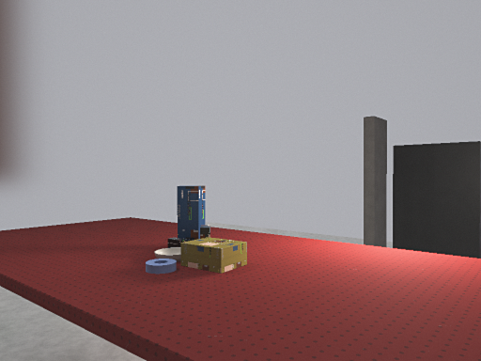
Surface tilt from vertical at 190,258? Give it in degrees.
0

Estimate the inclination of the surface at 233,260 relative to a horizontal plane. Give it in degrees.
90

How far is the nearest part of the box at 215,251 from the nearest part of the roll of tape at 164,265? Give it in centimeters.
2.1

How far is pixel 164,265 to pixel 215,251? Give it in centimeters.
12.0

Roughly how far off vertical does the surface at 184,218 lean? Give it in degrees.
0

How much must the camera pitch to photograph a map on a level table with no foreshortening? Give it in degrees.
89

